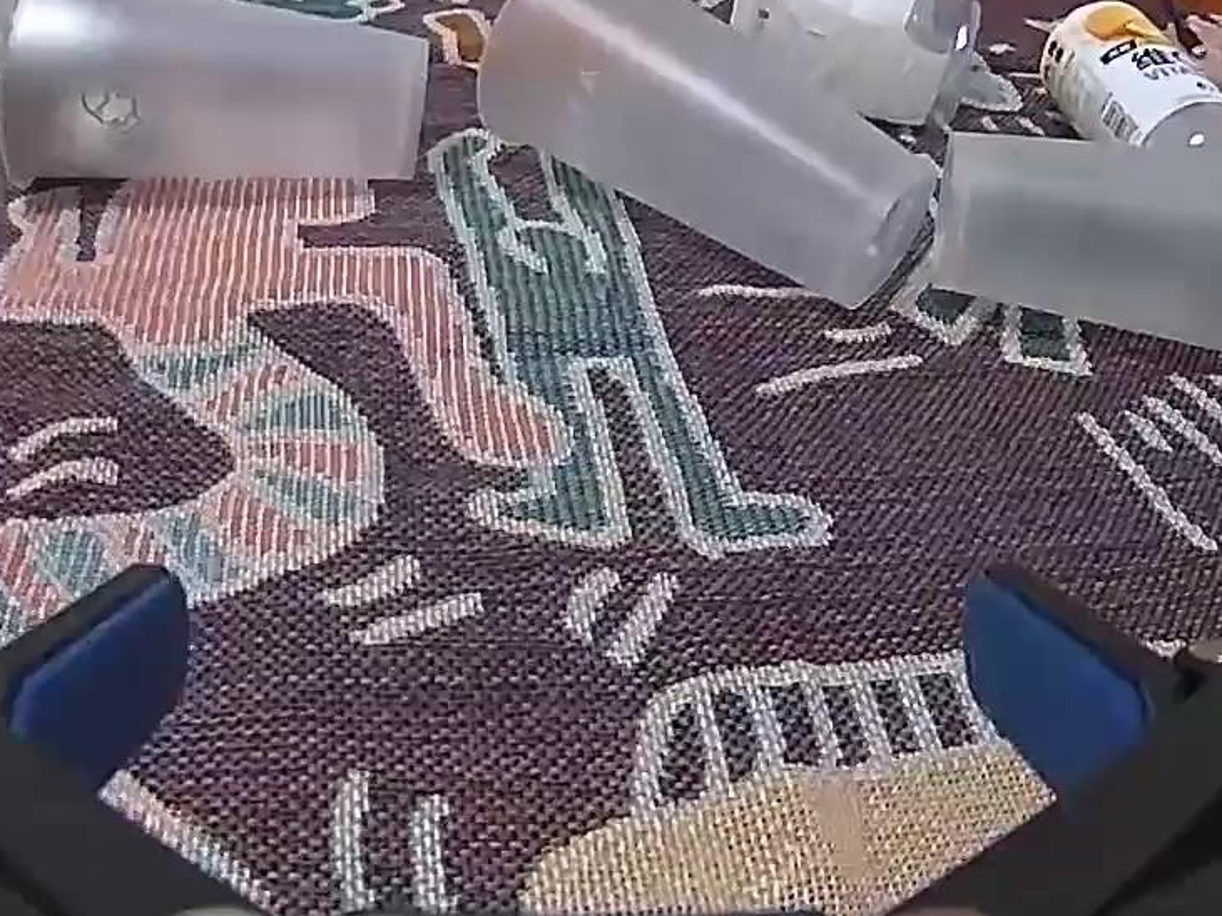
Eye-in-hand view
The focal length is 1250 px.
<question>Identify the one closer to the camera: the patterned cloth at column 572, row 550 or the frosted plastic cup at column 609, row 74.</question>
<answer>The patterned cloth</answer>
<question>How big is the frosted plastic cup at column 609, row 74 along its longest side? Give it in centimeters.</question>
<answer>Roughly 15.8 cm</answer>
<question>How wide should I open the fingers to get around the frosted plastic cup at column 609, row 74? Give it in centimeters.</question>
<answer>Roughly 6.4 cm</answer>
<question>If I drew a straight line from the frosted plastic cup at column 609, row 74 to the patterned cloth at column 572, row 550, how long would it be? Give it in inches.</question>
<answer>Roughly 7.0 in</answer>
